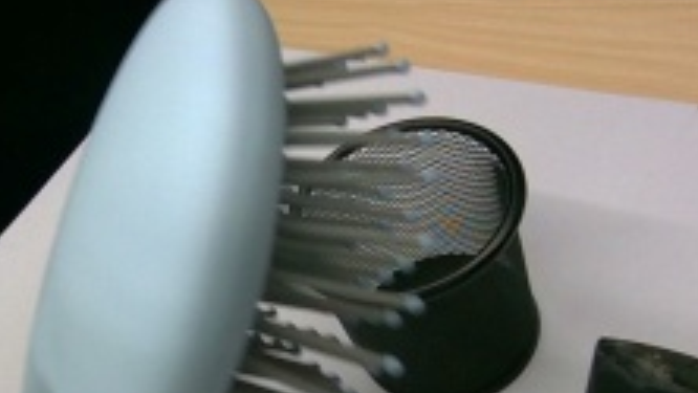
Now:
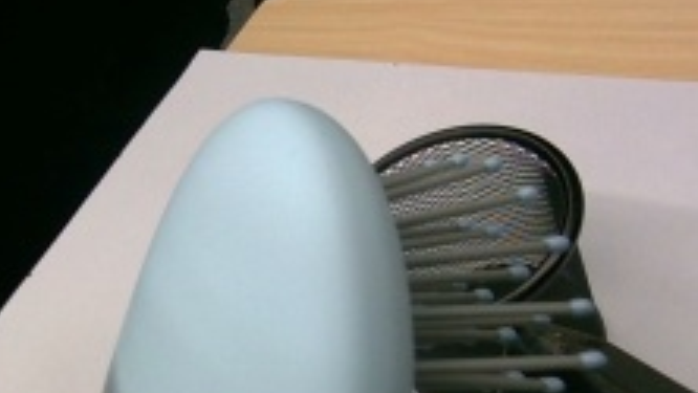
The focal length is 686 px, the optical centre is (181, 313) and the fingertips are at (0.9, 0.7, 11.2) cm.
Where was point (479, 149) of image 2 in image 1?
[434, 138]
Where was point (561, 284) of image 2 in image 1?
[498, 270]
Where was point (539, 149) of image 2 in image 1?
[490, 143]
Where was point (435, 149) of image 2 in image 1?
[393, 136]
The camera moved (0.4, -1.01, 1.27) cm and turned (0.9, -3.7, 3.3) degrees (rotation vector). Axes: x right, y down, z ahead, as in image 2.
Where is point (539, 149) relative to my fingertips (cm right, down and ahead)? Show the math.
Match in image 1: (490, 143)
Lens distortion: small
With the camera's turn undone = (490, 143) rotated by (-0.9, 3.7, -3.3) degrees = (533, 130)
Shift in y = 130 - 149 = -19 px
Pixels from centre = 130 - 313 = -183 px
Depth = (focal length * move down - pixels from centre * move ahead) / shift = (686 * (-1.01) - (-183) * 1.27) / (-19) = (-692.86 - (-232.41)) / (-19) = -460.45 / (-19) = 24.2 cm
Right of the camera = (x - centre x) * depth / focal length = (539 - 181) * 24.2 / 686 = 12.6 cm
Down from the camera = (y - centre y) * depth / focal length = (149 - 313) * 24.2 / 686 = -5.8 cm
Offset = (right, down, depth) - fingertips = (12.6, -5.8, 24.2) - (0.9, 0.7, 11.2) = (11.7, -6.5, 13.0) cm
Would closing now pinch that exact spot? no
